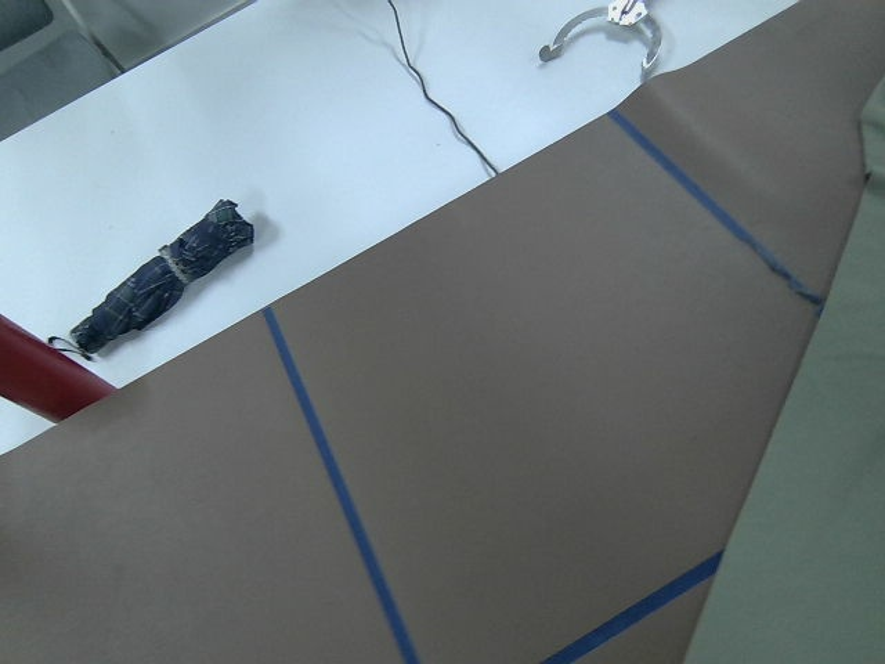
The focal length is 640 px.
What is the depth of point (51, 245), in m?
0.914
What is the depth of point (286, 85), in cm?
97.3
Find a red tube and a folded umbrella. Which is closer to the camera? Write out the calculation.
Red tube: pixel (40, 381), depth: about 63.3 cm
Folded umbrella: pixel (162, 275), depth: about 81.4 cm
Compare the depths: 63.3 < 81.4
Answer: red tube
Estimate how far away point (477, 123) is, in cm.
84.4
